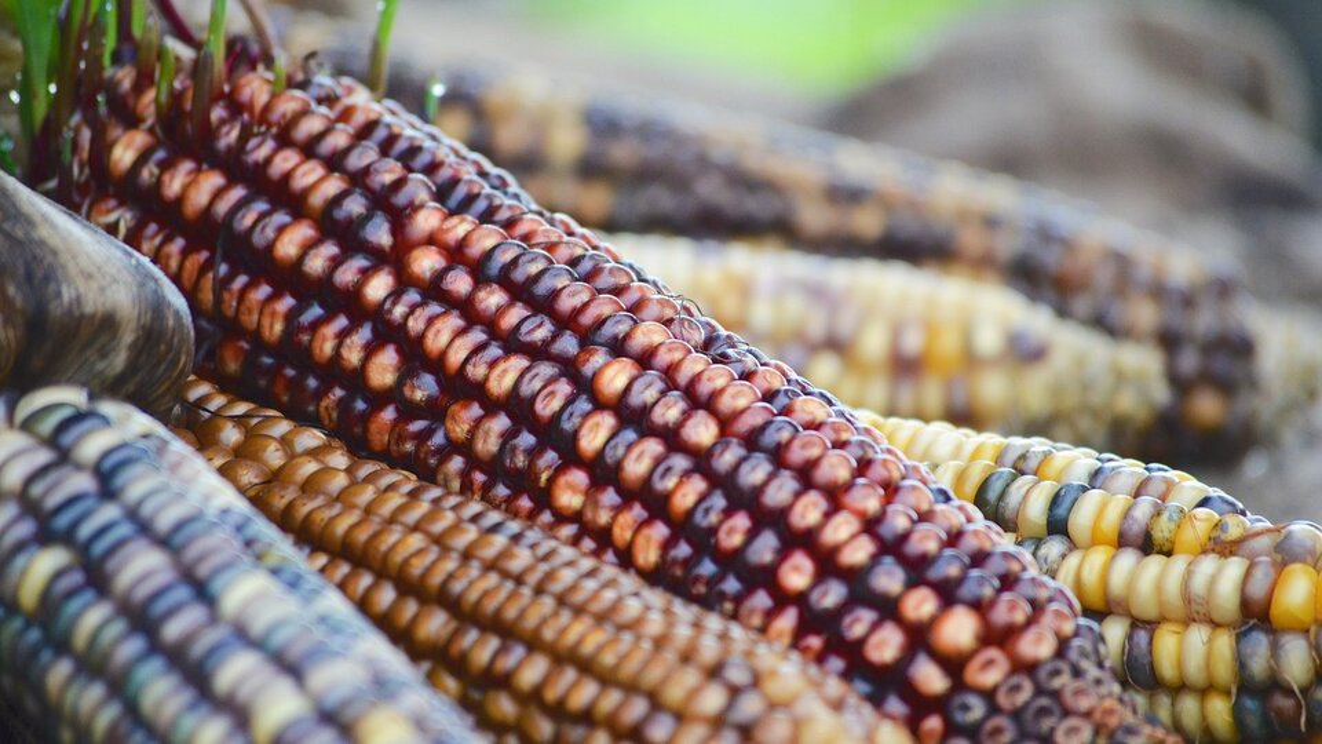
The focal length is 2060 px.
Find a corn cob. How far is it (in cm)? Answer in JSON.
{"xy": [876, 222], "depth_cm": 36.9}
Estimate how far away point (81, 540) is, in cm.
20.4
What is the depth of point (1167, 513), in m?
0.226
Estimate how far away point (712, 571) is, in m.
0.217
